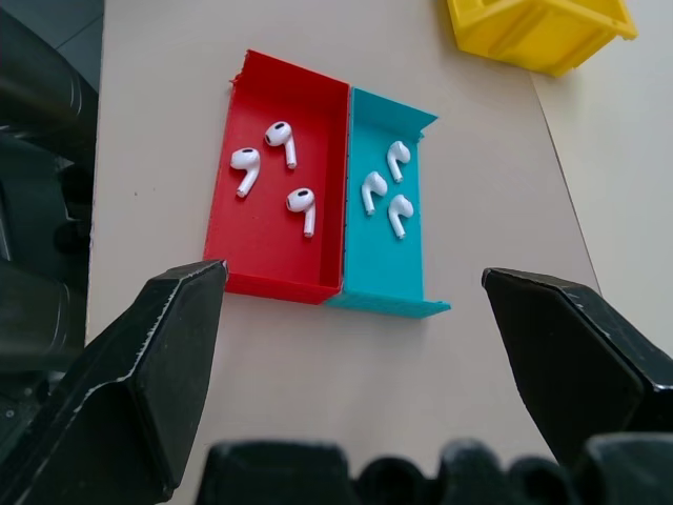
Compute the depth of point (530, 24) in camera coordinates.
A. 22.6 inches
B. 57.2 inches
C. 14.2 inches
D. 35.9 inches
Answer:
C. 14.2 inches
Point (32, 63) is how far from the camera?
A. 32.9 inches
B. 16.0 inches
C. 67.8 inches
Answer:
B. 16.0 inches
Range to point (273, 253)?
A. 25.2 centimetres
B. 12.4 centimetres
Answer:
A. 25.2 centimetres
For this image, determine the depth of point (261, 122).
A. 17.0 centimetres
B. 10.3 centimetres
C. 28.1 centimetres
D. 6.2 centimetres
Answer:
C. 28.1 centimetres
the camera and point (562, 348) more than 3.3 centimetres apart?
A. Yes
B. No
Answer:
A. Yes
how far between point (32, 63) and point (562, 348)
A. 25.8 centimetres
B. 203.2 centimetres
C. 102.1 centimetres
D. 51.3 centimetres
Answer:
D. 51.3 centimetres
